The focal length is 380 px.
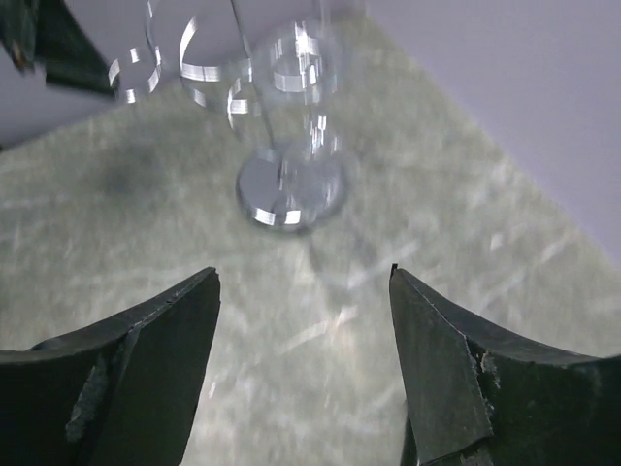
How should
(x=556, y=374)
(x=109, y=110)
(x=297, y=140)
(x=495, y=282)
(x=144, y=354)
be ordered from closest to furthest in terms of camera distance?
(x=556, y=374), (x=144, y=354), (x=495, y=282), (x=297, y=140), (x=109, y=110)

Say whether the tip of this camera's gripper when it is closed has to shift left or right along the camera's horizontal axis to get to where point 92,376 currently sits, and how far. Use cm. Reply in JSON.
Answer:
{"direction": "left", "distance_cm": 3.4}

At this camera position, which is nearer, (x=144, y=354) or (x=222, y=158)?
(x=144, y=354)

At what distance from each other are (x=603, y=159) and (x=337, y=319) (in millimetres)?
321

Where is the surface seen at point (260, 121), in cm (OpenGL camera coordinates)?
(-8.9, 16.9, -59.2)

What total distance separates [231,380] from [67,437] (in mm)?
364

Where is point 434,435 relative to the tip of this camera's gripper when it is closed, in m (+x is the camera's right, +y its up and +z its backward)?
(0.033, -0.030, 0.059)

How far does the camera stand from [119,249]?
505 millimetres

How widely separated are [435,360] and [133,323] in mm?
72

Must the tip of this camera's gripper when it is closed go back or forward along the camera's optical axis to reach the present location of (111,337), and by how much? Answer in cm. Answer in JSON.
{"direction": "back", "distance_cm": 6.9}

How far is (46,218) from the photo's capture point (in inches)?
21.51

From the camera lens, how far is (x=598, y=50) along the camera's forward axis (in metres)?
0.35

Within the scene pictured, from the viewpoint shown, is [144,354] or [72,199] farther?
[72,199]

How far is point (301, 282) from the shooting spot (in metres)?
0.45

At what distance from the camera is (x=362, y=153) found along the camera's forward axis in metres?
0.54

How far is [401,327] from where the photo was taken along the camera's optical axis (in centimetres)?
12.6

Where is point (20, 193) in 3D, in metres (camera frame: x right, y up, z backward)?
(-0.454, 0.057, -0.578)

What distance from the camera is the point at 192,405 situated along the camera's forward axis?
0.12 metres

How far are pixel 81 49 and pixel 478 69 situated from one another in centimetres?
47.0

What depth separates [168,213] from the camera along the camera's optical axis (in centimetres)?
52.5

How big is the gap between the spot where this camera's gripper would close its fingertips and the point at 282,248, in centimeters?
32.9

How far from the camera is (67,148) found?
61.6 cm

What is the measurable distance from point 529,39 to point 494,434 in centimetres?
46.8

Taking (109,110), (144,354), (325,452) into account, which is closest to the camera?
(144,354)

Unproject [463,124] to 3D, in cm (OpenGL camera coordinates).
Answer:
(20.7, 15.1, -54.1)

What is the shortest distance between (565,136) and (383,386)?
1.093 ft

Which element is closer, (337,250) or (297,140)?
(337,250)
